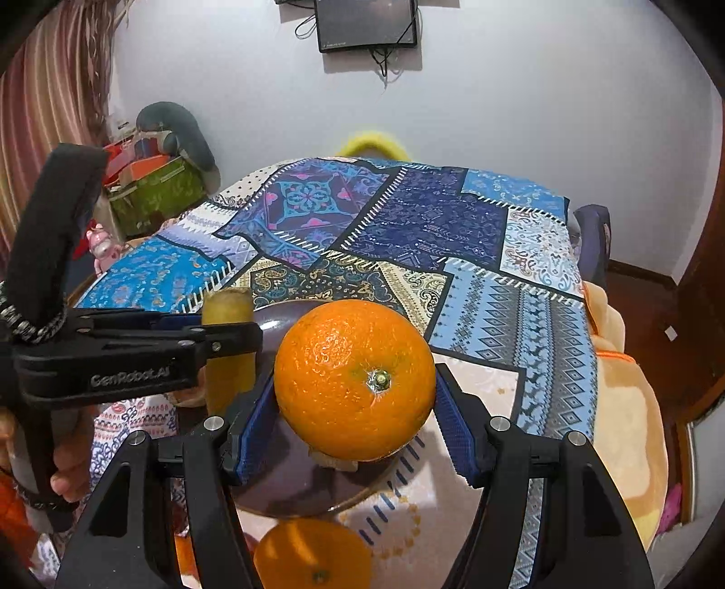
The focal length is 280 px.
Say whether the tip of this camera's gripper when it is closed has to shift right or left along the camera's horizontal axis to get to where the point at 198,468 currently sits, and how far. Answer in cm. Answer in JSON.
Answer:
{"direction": "left", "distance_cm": 3.9}

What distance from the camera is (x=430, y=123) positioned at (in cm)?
97.1

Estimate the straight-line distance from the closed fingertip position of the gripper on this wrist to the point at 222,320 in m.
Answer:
0.096

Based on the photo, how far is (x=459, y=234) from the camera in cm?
35.5

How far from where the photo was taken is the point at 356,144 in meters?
1.107

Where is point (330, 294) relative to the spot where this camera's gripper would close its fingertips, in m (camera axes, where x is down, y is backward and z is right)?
(-0.043, -0.178, -0.027)

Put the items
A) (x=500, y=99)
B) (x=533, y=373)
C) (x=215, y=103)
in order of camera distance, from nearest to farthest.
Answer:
(x=533, y=373) → (x=500, y=99) → (x=215, y=103)

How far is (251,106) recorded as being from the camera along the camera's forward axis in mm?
1054

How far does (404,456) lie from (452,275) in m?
0.206

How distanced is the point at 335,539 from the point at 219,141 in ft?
5.374

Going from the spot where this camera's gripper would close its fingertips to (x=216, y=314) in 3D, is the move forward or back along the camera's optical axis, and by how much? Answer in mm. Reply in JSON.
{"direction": "forward", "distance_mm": 37}

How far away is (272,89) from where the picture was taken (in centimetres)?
98.6

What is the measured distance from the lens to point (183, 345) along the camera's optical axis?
0.096m

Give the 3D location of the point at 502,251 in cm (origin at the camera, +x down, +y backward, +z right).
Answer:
(-6.4, -32.6, 19.3)

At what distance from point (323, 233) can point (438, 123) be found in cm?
94.1

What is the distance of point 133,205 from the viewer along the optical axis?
3.451 feet

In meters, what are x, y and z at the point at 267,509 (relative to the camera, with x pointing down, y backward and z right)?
(0.132, -0.135, -0.055)

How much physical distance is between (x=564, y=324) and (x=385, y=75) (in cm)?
113.4

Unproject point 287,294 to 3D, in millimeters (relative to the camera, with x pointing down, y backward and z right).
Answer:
(-7, -313, -76)

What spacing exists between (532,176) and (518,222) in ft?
3.104

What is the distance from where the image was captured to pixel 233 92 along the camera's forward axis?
1.006 metres

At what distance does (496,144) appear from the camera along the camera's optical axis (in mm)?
943

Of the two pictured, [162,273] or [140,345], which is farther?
[162,273]

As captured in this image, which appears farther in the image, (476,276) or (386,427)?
(476,276)

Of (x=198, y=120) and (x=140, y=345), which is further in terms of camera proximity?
(x=198, y=120)

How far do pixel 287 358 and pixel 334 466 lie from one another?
0.110m

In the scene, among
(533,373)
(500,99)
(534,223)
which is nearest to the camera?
(533,373)
